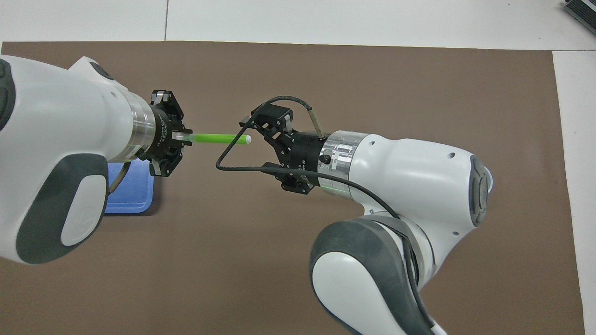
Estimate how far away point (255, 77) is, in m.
0.93
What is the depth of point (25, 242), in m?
0.27
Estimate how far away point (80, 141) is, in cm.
28.5
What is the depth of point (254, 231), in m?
0.85
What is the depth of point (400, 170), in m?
0.33
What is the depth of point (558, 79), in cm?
92.9
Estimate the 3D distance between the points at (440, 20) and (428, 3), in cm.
6.5
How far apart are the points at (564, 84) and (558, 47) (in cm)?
11.3
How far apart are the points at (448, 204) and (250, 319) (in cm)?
68.1
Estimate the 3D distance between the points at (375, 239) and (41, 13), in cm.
118.3
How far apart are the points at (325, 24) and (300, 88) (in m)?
0.21
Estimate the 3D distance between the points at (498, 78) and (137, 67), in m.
1.05
